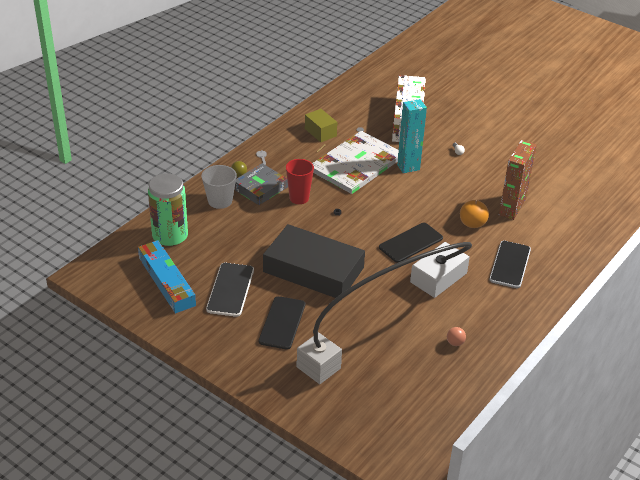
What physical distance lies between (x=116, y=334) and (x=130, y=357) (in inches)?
4.60

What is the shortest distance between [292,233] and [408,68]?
854 millimetres

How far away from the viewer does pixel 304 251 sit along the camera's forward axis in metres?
2.375

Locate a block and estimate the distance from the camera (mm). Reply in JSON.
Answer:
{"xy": [320, 125], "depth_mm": 2756}

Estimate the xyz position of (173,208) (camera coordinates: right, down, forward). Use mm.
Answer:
(-325, -70, 2383)

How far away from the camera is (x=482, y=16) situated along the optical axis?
3.294 metres

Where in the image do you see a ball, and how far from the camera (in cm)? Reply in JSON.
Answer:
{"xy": [456, 336], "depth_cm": 221.8}

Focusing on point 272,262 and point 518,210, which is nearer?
point 272,262

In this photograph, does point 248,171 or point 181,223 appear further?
point 248,171

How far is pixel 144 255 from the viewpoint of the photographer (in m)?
2.378

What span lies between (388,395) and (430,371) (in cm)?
11.1

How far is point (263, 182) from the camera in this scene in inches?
102.32

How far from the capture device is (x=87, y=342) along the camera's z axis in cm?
350.0

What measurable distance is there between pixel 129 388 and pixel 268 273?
3.755 feet

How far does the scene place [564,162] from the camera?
2739mm

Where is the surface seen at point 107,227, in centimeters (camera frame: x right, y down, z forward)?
(-77.7, -4.6, 393.4)

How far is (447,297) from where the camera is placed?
2354 mm

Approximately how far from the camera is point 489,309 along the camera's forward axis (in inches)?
91.70

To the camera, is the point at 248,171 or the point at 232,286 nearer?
the point at 232,286
